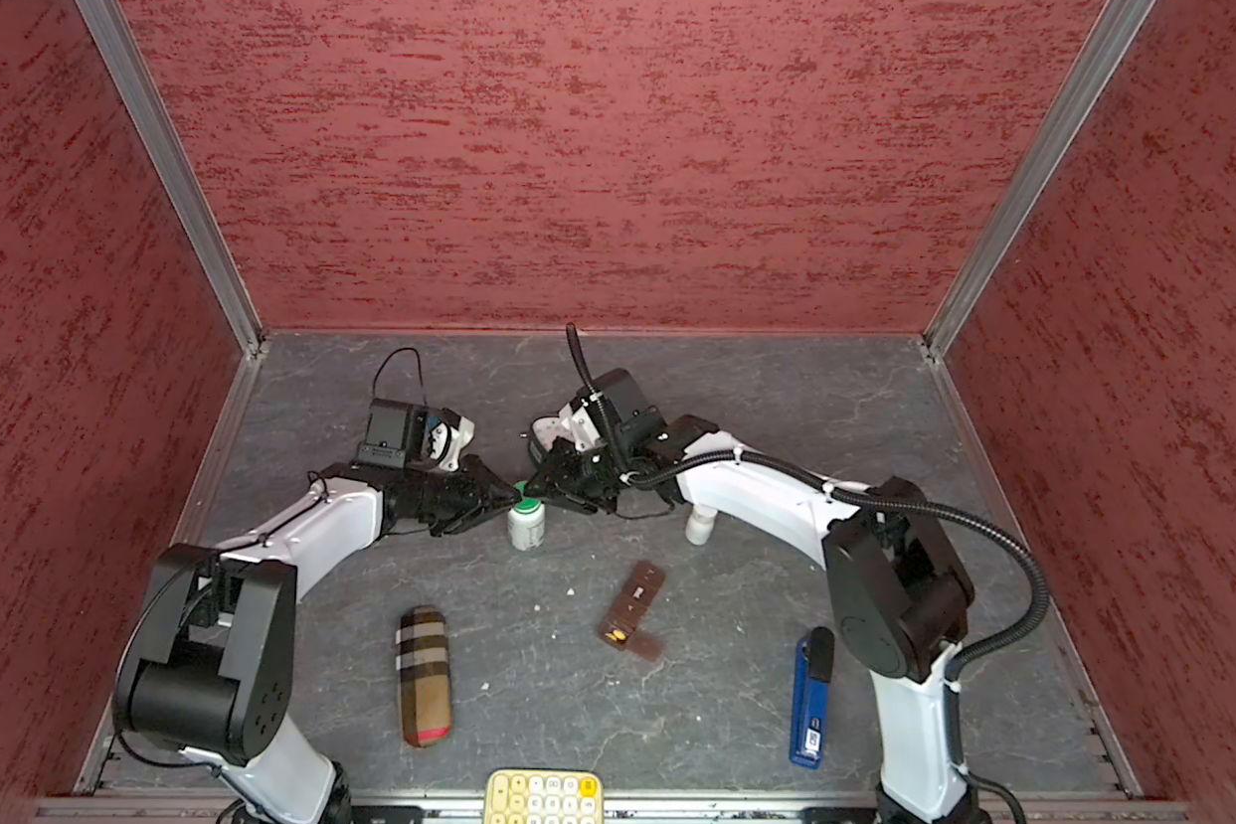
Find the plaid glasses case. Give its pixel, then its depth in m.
(424, 632), 0.879 m
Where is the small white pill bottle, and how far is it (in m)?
(699, 524), 0.959 m
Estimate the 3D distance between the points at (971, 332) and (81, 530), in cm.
131.3
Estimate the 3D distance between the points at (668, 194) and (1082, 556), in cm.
73.1
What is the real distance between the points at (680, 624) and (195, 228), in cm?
89.9
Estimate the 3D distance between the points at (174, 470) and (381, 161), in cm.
54.0
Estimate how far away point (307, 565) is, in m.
0.551
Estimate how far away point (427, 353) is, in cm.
122.4
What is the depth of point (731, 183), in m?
1.029
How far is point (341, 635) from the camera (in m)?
0.912
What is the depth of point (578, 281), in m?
1.179
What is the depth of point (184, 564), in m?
0.487
